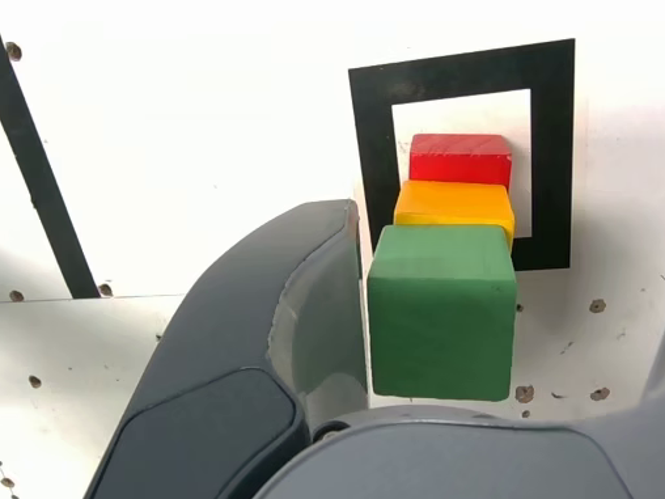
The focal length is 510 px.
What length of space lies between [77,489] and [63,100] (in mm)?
293

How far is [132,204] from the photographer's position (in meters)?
0.282

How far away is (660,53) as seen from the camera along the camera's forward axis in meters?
0.205

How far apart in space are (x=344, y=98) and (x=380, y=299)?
13.4 centimetres

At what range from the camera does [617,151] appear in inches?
8.77

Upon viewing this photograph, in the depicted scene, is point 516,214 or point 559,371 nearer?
point 516,214

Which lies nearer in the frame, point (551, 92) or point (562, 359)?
point (551, 92)

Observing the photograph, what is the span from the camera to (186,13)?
0.775 ft

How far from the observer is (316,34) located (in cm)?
22.9

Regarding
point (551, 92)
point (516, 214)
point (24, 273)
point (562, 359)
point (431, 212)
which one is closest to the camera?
point (431, 212)

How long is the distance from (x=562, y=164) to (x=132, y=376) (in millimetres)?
283

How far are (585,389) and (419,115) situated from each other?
0.572ft

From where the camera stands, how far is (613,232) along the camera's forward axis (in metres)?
0.237

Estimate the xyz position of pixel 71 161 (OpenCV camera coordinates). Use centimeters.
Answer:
(-14.0, -4.7, 27.9)

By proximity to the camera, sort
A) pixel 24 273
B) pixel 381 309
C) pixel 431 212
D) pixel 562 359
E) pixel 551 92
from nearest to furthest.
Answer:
pixel 381 309, pixel 431 212, pixel 551 92, pixel 562 359, pixel 24 273

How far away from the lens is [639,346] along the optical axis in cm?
25.7

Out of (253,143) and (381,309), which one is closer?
(381,309)

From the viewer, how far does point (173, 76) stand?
24.9cm

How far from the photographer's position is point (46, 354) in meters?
0.340

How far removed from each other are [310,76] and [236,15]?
4.3 centimetres

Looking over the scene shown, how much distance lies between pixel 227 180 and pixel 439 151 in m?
0.115

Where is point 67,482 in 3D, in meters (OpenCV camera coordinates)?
(-0.201, 0.177, 0.391)

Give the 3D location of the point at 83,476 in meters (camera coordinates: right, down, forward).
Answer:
(-0.186, 0.169, 0.384)
